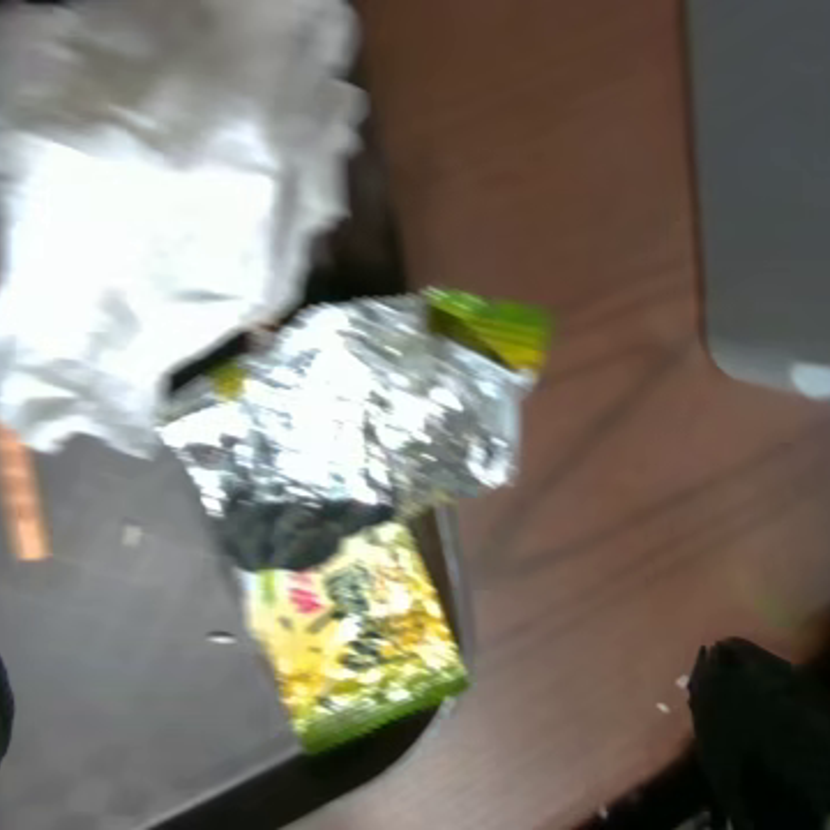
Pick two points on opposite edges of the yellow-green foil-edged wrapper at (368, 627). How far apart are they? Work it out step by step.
Real size ≈ 5.3 cm
Edges: (273, 667), (437, 599)
Size in pixels = √((437 - 273)² + (667 - 599)²) = 178 px
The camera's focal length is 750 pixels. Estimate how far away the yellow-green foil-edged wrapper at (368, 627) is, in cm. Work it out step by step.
Depth = focal length × real size / size in pixels = 750 × 5.3 / 178 = 22.3 cm
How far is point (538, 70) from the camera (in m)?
0.200
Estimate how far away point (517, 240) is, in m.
0.216
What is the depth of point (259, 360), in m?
0.183
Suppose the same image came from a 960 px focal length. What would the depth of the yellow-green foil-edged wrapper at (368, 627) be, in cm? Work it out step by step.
Depth = focal length × real size / size in pixels = 960 × 5.3 / 178 = 28.6 cm
